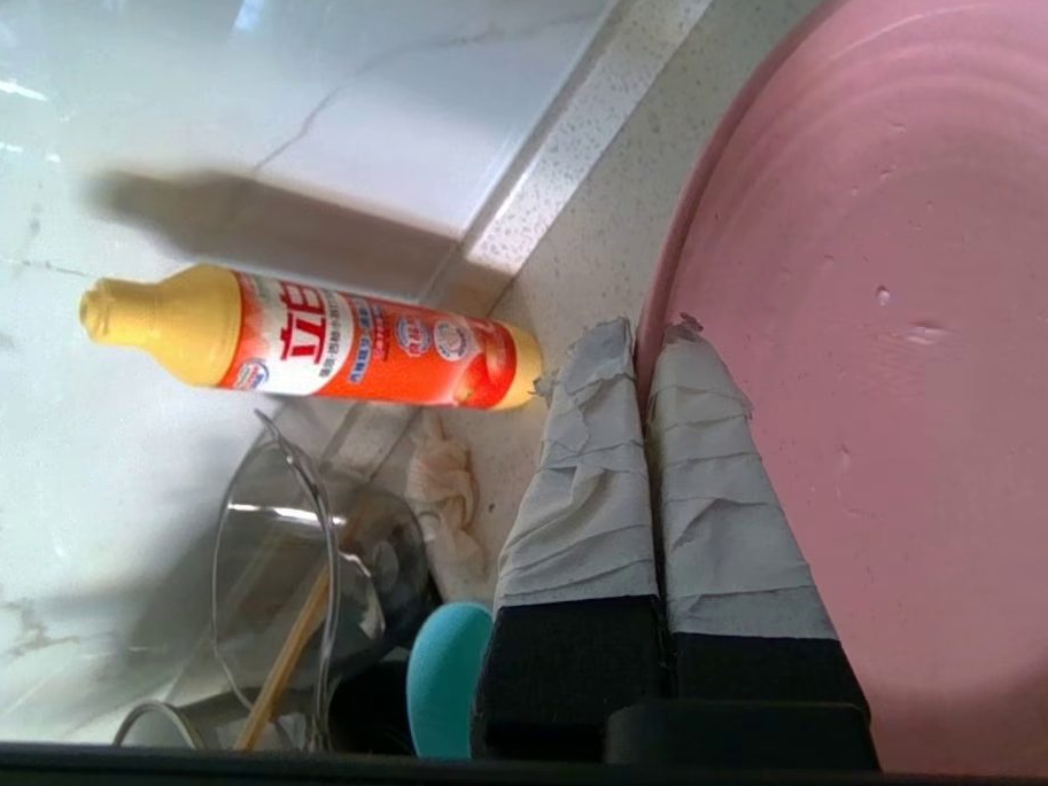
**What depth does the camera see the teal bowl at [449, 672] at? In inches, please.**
17.4 in

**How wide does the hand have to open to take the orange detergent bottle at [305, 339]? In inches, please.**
2.2 in

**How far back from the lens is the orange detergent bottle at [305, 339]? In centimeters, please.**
35.9 cm

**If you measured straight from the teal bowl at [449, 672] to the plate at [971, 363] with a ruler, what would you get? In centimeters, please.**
35.6 cm

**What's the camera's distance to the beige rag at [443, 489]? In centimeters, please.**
49.5 cm

